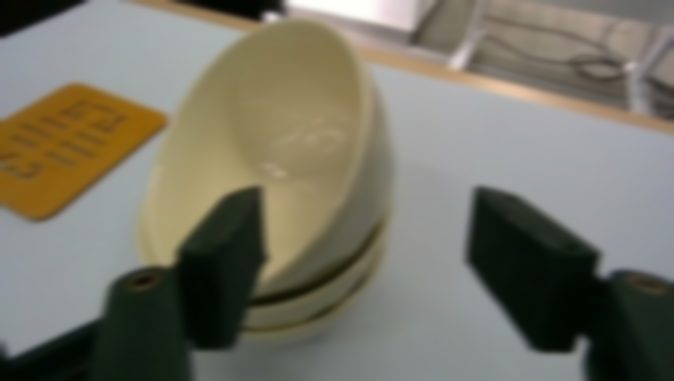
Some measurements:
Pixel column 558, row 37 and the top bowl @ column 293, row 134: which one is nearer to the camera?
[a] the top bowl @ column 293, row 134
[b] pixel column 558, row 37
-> [a] the top bowl @ column 293, row 134
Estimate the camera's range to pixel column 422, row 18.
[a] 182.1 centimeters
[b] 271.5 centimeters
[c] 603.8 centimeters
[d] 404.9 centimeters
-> [a] 182.1 centimeters
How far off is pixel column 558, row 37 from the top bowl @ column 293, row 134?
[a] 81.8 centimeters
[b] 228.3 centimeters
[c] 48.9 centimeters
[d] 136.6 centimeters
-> [b] 228.3 centimeters
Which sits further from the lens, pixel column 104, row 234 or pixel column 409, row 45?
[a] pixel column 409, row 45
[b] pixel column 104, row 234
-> [a] pixel column 409, row 45
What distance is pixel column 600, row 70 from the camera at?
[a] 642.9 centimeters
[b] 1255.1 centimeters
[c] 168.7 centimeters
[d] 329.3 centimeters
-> [c] 168.7 centimeters
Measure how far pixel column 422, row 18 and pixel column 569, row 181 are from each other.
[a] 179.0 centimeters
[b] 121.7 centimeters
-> [a] 179.0 centimeters
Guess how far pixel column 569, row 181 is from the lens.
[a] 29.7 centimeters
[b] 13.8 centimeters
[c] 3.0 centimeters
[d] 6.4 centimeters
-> [a] 29.7 centimeters
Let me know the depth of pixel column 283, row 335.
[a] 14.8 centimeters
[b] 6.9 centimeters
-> [a] 14.8 centimeters
